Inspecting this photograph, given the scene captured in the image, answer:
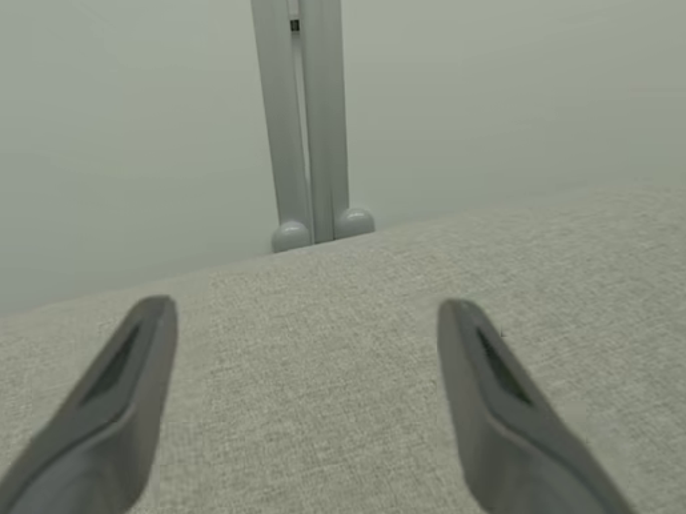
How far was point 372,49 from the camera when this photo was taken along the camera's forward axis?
0.604 meters

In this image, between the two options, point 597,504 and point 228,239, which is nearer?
point 597,504

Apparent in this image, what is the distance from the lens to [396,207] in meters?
0.690

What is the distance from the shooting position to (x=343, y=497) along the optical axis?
18.8 centimetres

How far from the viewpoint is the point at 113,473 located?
0.246ft

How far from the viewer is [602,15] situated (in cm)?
66.5

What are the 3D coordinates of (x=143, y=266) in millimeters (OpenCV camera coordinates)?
(-195, 9, 623)

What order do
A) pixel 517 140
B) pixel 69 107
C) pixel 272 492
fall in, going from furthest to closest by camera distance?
1. pixel 517 140
2. pixel 69 107
3. pixel 272 492

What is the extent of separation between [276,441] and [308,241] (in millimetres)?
466

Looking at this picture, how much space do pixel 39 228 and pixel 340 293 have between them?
39.5cm

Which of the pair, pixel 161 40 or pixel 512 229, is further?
pixel 161 40

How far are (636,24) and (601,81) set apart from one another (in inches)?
2.42

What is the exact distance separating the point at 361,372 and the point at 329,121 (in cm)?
42.2

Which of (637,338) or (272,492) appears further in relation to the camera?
(637,338)

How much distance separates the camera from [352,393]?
22.8 cm

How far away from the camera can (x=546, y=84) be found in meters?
0.680

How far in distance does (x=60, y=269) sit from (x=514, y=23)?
19.27 inches

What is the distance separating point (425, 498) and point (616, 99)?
0.636 m

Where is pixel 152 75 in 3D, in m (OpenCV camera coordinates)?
(-0.162, -0.156, 0.549)

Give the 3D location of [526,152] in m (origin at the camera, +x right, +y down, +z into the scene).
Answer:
(0.193, -0.110, 0.710)

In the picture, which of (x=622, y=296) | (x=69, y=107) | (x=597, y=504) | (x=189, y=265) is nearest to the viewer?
(x=597, y=504)

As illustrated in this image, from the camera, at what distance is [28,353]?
26.8cm

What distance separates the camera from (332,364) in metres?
0.243
